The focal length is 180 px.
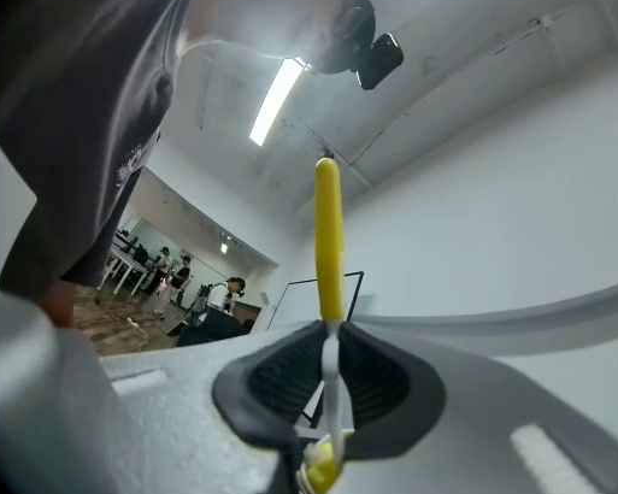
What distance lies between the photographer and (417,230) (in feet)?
4.188

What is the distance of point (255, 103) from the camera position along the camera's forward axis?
2.377m

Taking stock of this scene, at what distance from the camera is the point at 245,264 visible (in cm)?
851.8

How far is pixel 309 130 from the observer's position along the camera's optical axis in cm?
222.3

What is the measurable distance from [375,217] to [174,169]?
3871mm

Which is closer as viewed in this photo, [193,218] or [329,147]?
[329,147]

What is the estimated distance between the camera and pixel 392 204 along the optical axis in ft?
5.908

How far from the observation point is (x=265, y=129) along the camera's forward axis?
201.8cm

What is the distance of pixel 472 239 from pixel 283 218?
3.383m

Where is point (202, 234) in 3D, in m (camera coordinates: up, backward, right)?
(0.522, -8.083, -4.950)

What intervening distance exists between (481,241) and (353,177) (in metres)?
2.070

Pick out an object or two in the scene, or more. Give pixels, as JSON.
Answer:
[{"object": "brush", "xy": [329, 239]}]

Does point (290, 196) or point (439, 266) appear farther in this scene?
point (290, 196)

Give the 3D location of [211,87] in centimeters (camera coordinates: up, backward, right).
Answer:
(271.4, -238.6, -181.8)

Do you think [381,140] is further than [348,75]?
Yes

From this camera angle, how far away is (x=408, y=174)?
5.967ft

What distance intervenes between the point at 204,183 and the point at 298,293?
9.601 ft

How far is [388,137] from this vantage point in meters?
1.822
